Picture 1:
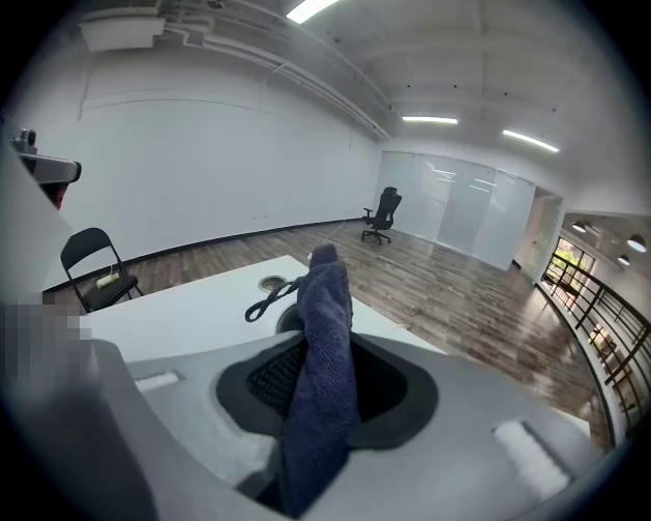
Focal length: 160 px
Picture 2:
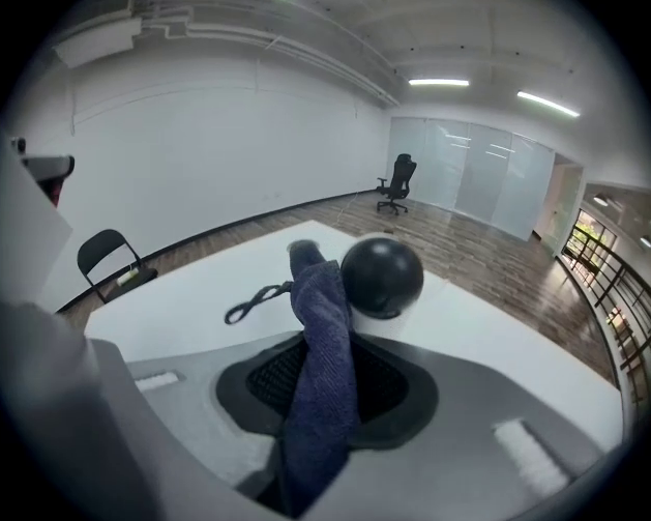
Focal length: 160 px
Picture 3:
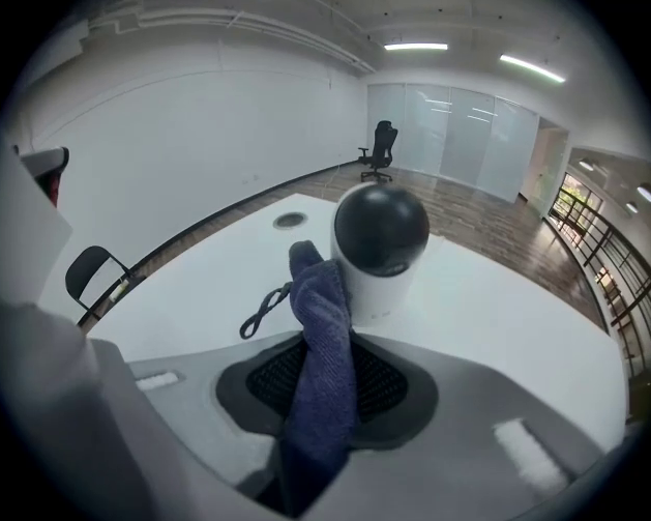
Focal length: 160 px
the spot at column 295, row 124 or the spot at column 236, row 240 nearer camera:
the spot at column 236, row 240
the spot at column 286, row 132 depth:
2.21 m
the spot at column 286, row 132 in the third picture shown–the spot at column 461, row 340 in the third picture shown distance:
3.20 m
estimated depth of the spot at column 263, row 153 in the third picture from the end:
2.11 m
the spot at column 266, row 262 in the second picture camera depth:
0.25 m
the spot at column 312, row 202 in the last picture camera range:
0.34 m
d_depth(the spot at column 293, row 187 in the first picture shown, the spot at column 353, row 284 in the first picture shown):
1.07 m
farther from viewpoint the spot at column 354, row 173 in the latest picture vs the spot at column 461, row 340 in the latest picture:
the spot at column 354, row 173 in the latest picture
